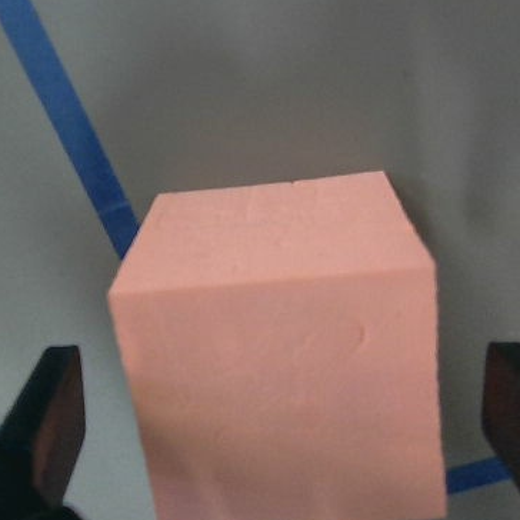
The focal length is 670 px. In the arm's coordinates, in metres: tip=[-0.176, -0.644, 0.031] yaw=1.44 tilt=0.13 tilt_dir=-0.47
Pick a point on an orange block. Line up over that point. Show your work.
Orange block: pixel (272, 306)
Where the gripper would land: (282, 358)
Error right in the image ≈ -0.003 m
Error up in the image ≈ 0.027 m
Image right, in the arm's axes = (cos(yaw), sin(yaw)) = (cos(1.44), sin(1.44)) = (0.130, 0.991)
Image up, in the arm's axes = (-sin(yaw), cos(yaw)) = (-0.991, 0.130)
Move = error right × image right + error up × image up = -0.003 × (0.130, 0.991) + 0.027 × (-0.991, 0.130) = (-0.027, 0.001) m
New position = tip + move = (-0.176, -0.644) + (-0.027, 0.001) = (-0.203, -0.643) m
Length of the move = √((-0.027)² + 0.001²) = 0.027 m
Lined up to begin with (within 0.02 m)? 0.027 ≥ 0.02, so no
